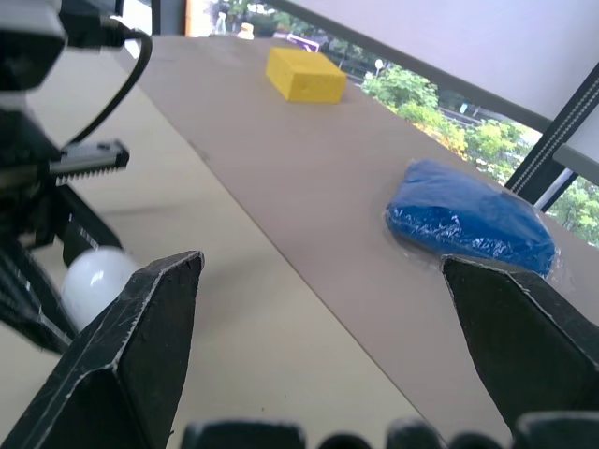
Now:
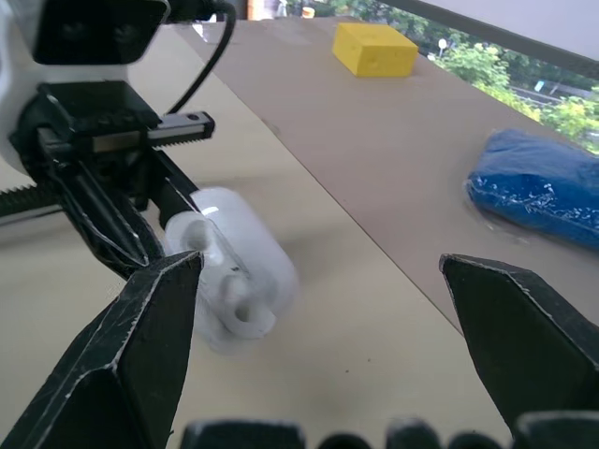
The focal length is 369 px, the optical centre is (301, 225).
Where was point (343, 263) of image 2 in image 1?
[264, 295]
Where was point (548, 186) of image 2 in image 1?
[455, 218]
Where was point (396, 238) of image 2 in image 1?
[318, 268]
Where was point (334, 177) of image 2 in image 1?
[260, 205]
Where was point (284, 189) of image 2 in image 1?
[209, 219]
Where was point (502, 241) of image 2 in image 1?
[415, 269]
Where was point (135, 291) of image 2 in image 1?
on the gripper
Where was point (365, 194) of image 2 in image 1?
[290, 223]
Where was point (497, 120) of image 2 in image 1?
[417, 148]
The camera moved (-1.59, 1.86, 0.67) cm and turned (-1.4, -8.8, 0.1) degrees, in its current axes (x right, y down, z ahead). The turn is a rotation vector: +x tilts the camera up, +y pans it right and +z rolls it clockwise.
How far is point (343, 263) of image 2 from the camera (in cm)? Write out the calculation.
Match in image 1: (264, 295)
Lens distortion: small
With the camera's turn undone = (264, 295) rotated by (1.4, 8.8, -0.1) degrees = (321, 285)
Parallax in x = 321 - 343 = -22 px
Pixels from centre = 321 - 301 = 20 px
Depth = (focal length × move right - pixels from centre × move ahead) / parallax = (369 × (-1.59) - 20 × 0.67) / (-22) = (-586.71 - 13.4) / (-22) = -600.11 / (-22) = 27.3 cm
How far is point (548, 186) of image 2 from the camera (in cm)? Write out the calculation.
Match in image 1: (455, 218)
Lens distortion: small
With the camera's turn undone = (455, 218) rotated by (1.4, 8.8, -0.1) degrees = (527, 208)
Parallax in y = 208 - 186 = 22 px
Pixels from centre = 208 - 225 = -17 px
Depth = (focal length × move down - pixels from centre × move ahead) / parallax = (369 × 1.86 - (-17) × 0.67) / 22 = (686.34 - (-11.39)) / 22 = 697.73 / 22 = 31.7 cm
